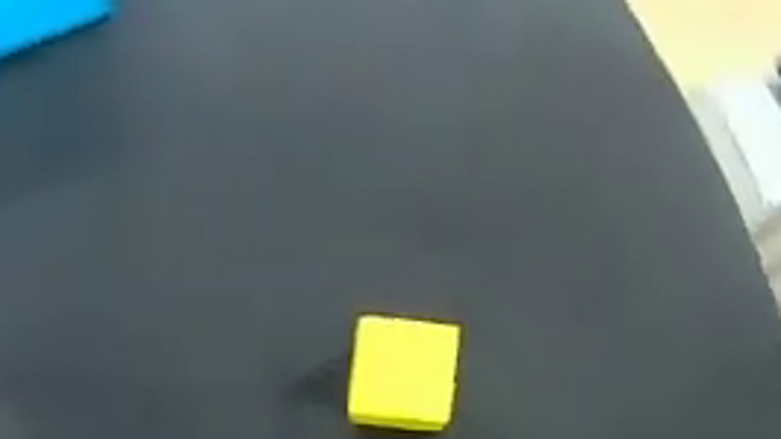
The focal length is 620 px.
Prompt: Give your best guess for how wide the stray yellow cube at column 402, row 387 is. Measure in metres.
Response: Looks like 0.032 metres.

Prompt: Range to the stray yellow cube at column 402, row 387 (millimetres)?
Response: About 182 millimetres.

